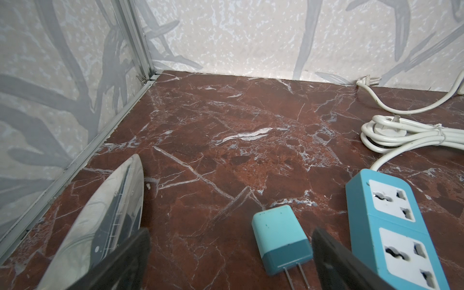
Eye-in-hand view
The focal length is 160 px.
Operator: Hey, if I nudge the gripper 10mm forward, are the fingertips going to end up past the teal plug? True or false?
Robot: False.
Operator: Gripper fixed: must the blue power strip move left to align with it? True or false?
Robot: True.
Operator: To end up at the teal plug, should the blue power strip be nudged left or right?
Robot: Left.
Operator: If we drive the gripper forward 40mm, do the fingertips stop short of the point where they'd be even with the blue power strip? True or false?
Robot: False.
